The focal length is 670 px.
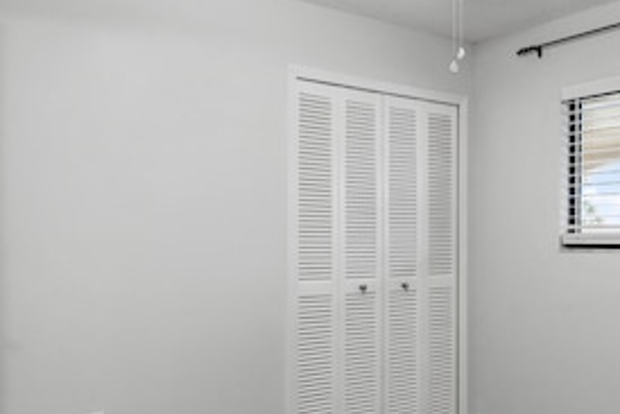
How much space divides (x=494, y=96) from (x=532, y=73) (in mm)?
279

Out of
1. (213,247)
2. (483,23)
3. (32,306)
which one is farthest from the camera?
(483,23)

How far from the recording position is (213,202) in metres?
3.07

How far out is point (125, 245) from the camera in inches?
111

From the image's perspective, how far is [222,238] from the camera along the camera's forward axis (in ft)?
10.1

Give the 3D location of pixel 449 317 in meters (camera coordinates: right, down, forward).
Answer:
(0.83, 0.67, 3.95)

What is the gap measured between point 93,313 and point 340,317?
4.21 ft

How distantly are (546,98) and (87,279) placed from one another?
256 centimetres

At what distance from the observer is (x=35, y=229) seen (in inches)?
103

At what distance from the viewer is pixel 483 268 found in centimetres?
397

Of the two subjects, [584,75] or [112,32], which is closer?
[112,32]

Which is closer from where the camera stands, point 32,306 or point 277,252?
point 32,306

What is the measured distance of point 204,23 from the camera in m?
3.09

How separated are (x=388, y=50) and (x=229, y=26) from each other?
987 millimetres

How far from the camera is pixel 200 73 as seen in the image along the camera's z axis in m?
3.06

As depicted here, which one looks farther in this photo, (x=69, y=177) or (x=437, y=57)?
(x=437, y=57)

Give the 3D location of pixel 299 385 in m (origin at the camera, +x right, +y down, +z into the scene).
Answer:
(-0.05, 0.90, 3.31)

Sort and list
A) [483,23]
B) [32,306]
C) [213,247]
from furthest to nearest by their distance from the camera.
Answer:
1. [483,23]
2. [213,247]
3. [32,306]

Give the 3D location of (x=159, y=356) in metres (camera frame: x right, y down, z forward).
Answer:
(-0.65, 0.65, 2.89)

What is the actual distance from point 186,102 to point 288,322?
1.15 metres

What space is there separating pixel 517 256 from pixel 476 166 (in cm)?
62

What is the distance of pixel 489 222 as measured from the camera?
3.94 meters

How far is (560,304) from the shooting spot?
3552 millimetres
